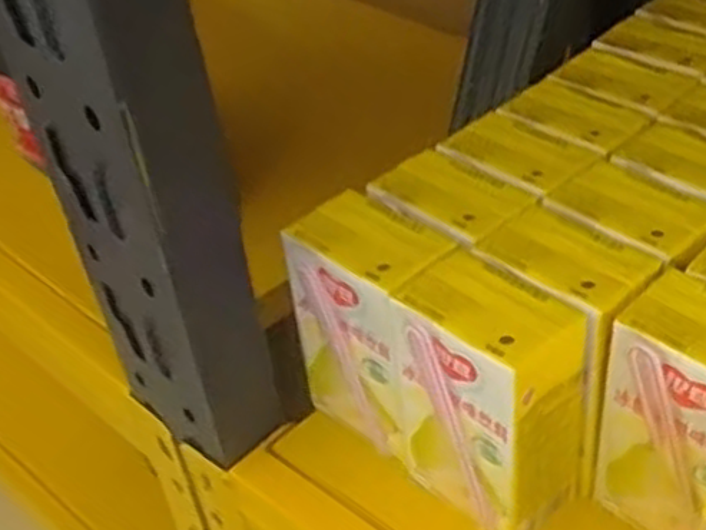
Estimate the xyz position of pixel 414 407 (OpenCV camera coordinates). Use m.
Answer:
(0.026, 0.059, 0.381)

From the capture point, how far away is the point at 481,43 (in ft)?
1.739

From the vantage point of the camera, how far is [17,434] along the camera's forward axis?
1.988m

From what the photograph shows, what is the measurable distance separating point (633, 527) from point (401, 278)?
0.142 m

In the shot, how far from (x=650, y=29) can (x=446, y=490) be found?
274 mm

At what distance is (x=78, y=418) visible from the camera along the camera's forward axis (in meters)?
2.017

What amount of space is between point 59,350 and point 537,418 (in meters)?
1.727

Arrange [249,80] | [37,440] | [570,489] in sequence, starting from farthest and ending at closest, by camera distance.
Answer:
[37,440]
[249,80]
[570,489]

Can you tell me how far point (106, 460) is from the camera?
6.781 feet

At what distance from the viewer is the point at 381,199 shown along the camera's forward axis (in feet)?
1.328

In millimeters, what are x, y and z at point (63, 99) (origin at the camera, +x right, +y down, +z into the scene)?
(-103, -58, 358)

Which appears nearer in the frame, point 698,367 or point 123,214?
point 698,367

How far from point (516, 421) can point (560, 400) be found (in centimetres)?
2.6

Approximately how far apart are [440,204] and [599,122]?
0.319ft

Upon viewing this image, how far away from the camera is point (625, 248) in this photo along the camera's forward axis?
36.0cm

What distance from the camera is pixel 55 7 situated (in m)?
0.324

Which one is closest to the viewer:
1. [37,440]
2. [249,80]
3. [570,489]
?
[570,489]

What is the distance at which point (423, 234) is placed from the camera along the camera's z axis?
1.255 feet

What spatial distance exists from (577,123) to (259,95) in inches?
11.75

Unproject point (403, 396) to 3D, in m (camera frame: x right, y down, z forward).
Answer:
(0.021, 0.054, 0.383)

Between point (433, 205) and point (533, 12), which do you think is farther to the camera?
point (533, 12)

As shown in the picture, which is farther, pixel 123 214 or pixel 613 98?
pixel 613 98

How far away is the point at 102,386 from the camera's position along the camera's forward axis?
2.004 m
